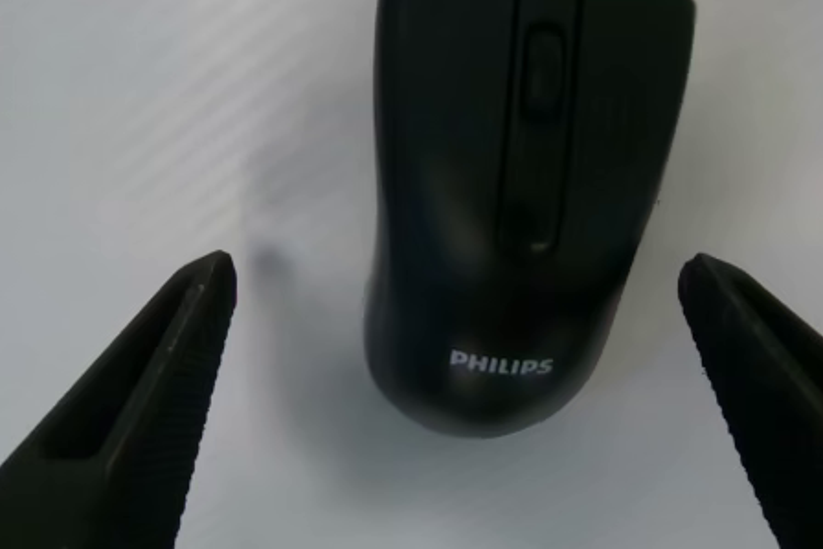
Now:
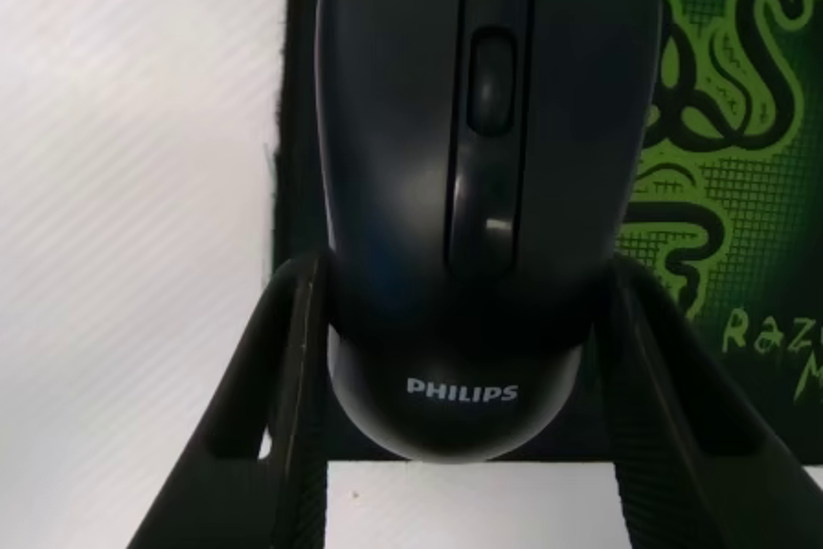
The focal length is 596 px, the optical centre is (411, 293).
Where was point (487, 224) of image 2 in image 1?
moved
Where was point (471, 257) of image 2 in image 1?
moved
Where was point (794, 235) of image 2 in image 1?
out of view
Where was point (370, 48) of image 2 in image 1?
moved
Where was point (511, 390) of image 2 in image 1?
on the gripper
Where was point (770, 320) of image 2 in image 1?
out of view
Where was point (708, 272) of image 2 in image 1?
out of view
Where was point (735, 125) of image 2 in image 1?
out of view
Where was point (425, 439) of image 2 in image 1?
on the gripper
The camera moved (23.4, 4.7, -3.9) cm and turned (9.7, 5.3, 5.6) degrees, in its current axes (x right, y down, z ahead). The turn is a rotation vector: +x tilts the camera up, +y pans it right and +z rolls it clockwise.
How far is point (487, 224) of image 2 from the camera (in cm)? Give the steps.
In image 1: it moved, so can't triangulate
Depth by eye ≈ 9.6 cm
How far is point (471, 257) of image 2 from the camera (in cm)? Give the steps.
In image 1: it moved, so can't triangulate
Depth by eye ≈ 9.8 cm
